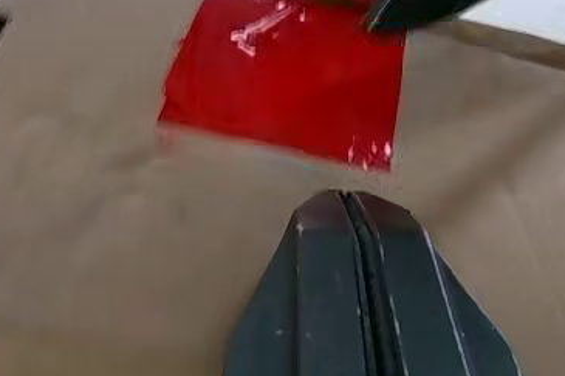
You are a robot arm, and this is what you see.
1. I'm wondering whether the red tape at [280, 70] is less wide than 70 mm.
yep
